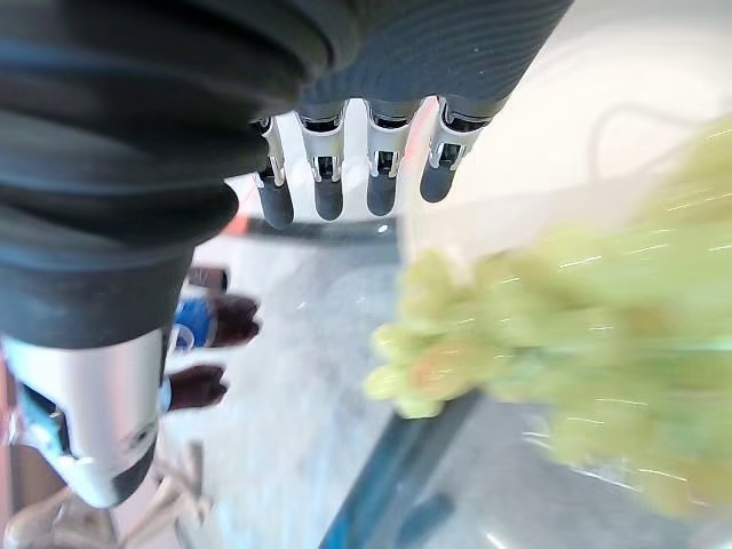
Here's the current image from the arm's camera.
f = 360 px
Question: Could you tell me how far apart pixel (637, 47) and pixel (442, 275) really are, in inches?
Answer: 7.6 inches

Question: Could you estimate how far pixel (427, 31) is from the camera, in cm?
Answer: 6.8 centimetres

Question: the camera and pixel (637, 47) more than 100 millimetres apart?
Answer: yes

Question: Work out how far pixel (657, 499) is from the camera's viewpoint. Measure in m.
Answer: 0.085 metres

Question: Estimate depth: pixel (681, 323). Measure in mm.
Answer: 75 millimetres

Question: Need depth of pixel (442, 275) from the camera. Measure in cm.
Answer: 11.4 centimetres

